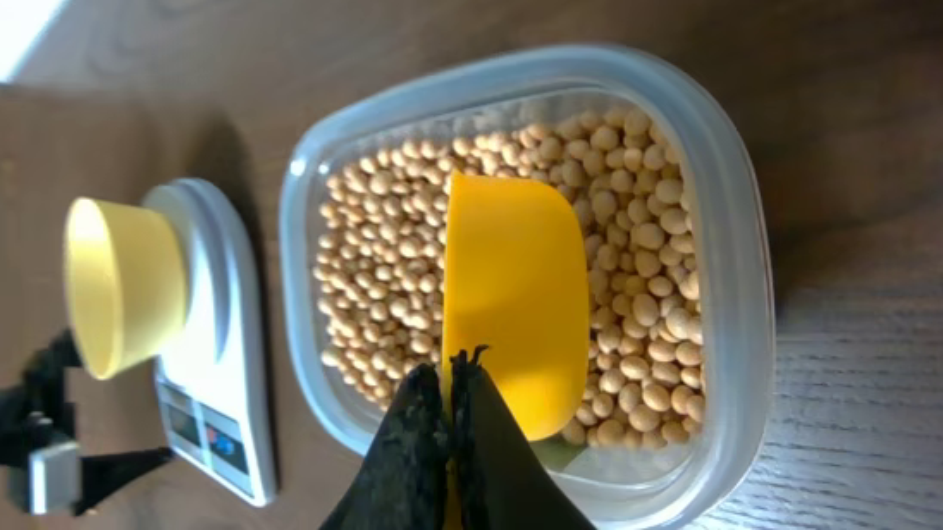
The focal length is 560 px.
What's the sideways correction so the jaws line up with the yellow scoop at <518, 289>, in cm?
1.8 cm right.

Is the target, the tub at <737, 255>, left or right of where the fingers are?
Right.

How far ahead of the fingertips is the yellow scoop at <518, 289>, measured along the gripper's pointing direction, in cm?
2.4 cm.

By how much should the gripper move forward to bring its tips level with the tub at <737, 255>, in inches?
0.9 in.

